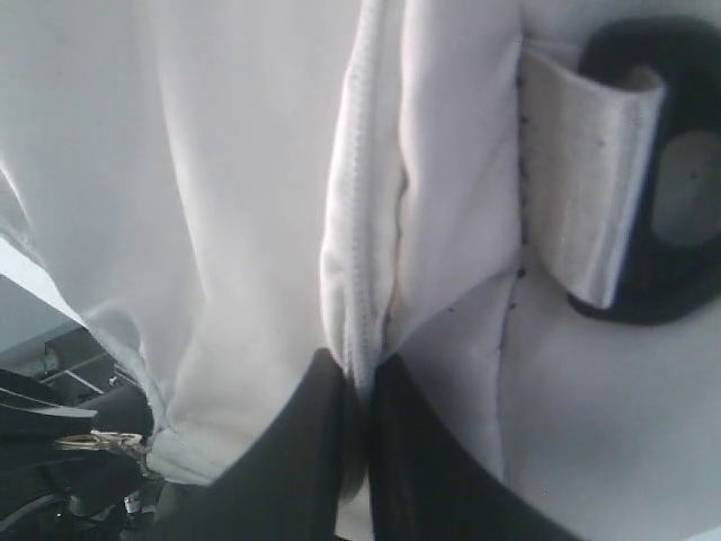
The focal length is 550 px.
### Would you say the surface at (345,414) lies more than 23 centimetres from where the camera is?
No

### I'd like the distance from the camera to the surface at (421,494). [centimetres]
Approximately 6.9 centimetres

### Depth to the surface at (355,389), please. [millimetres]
Approximately 103 millimetres

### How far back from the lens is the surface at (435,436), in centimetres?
Approximately 8.4 centimetres

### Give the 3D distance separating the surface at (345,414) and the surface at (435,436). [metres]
Approximately 0.022 metres

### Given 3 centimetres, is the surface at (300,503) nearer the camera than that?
No

